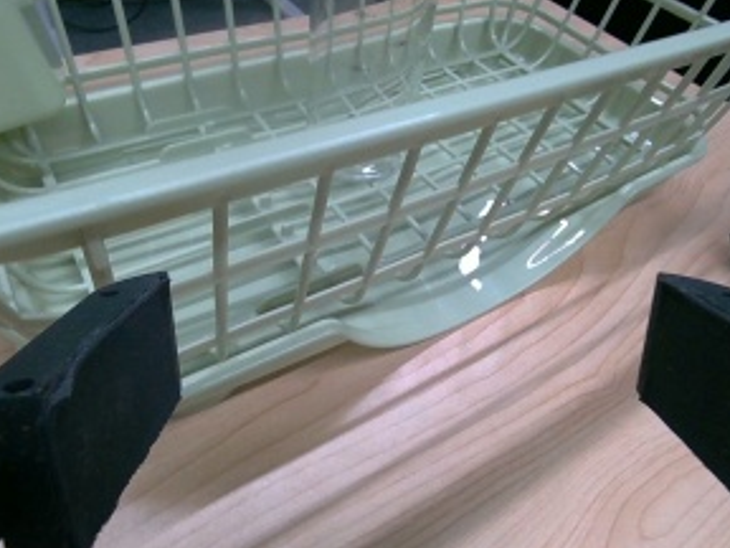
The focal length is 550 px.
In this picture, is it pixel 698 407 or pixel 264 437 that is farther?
pixel 264 437

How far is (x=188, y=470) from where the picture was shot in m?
0.223

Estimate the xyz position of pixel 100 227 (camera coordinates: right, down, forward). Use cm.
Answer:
(-5.4, -0.9, 11.0)

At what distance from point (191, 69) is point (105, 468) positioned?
0.984ft

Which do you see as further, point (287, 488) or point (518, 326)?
point (518, 326)

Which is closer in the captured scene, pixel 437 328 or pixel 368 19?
pixel 368 19

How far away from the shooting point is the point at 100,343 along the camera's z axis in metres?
0.071

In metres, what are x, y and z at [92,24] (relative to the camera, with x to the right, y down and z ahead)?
(-0.852, -0.780, 1.682)

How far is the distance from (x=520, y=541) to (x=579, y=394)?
0.081 meters

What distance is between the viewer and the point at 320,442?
9.39 inches

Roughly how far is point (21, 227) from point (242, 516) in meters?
0.154

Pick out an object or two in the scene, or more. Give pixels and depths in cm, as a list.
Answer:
- light green plastic dish basket [348, 156]: 13.1 cm

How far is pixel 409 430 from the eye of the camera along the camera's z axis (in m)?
0.248

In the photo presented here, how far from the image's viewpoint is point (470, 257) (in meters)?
0.314

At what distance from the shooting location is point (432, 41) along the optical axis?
1.331 feet

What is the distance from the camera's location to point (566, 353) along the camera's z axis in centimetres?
28.7

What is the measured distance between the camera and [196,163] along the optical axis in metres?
0.117

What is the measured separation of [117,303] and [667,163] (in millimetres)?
332
